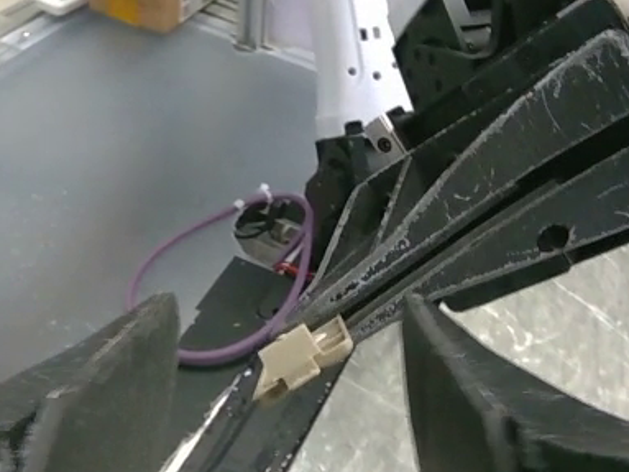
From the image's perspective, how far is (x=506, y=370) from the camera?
0.098 meters

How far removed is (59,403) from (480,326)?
19.50 inches

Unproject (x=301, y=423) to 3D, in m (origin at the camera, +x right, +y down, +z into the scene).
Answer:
(-0.010, 0.134, 0.464)

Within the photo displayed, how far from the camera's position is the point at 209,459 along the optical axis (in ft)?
1.434

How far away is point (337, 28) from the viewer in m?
0.445

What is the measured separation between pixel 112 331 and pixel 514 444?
7.7 cm

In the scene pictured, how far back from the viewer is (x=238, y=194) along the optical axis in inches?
24.25

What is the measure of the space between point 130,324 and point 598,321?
528mm

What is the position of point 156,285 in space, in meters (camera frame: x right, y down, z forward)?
(-0.130, 0.040, 0.531)

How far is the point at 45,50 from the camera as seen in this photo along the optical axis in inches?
29.59

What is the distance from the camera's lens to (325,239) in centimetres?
51.2

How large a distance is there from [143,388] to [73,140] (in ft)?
1.900

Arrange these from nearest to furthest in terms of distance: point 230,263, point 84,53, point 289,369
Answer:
point 289,369
point 230,263
point 84,53

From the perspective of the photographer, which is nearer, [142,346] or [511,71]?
[142,346]

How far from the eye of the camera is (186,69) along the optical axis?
75.5 cm

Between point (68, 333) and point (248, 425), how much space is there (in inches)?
6.17

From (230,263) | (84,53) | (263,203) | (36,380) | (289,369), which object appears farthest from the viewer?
(84,53)

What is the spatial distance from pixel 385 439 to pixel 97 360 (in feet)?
1.290

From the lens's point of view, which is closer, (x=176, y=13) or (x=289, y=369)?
(x=289, y=369)

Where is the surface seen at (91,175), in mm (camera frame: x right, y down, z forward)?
(-213, -58, 615)

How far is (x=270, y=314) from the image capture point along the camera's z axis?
51.7 centimetres

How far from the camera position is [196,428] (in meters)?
0.450
